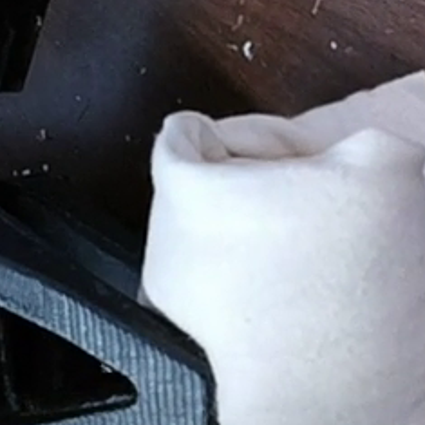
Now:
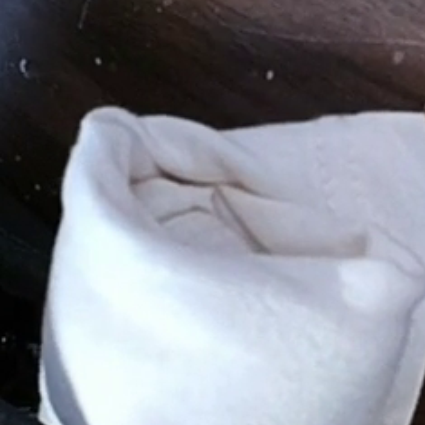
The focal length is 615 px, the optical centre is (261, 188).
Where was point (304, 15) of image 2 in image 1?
out of view
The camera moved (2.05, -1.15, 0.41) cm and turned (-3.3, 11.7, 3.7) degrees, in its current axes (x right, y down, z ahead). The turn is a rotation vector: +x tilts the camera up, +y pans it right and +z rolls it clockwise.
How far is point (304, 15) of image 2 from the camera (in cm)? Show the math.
Match in image 1: out of view, so can't triangulate
Estimated depth ≈ 9.7 cm
